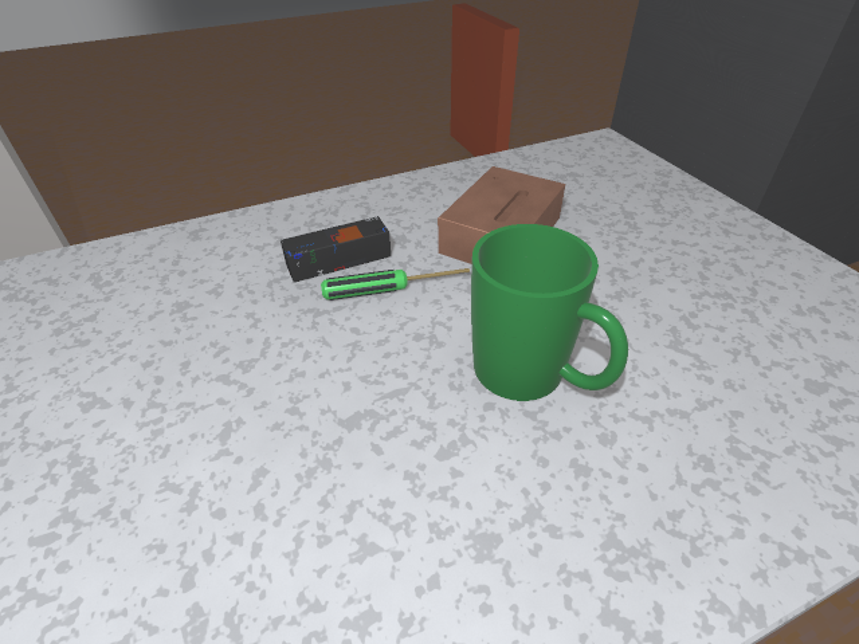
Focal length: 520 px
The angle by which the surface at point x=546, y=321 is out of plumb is 1°.
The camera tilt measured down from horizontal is 43°.
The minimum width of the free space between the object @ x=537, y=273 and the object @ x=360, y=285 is 0.074 meters.
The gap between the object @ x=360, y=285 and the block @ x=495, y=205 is 0.018 meters.
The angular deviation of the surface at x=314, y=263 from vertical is 0°.
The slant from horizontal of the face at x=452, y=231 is 90°.
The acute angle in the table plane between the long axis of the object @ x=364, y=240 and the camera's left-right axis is 24°.
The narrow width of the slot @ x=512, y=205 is 0.011 meters.
